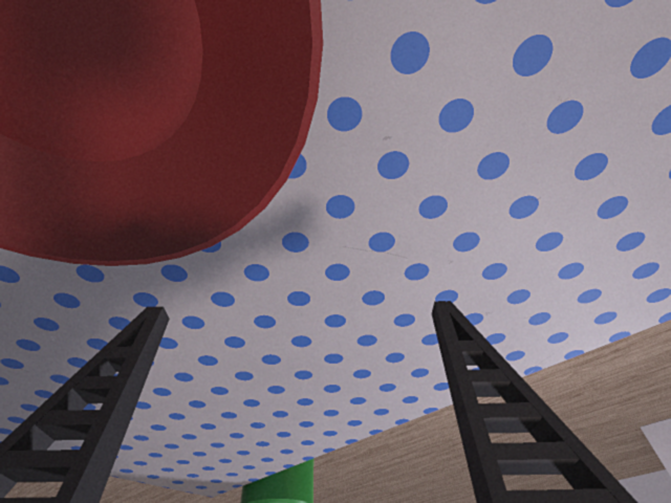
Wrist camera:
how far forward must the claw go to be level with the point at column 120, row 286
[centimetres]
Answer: around 8.0 centimetres
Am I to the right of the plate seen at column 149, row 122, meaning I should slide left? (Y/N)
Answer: Y
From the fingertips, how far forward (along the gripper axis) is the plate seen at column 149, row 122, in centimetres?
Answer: around 7.5 centimetres
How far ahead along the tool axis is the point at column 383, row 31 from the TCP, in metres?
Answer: around 0.081 metres
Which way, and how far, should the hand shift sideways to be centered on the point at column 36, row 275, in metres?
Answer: left 0.147 metres
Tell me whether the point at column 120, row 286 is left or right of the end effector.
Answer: left
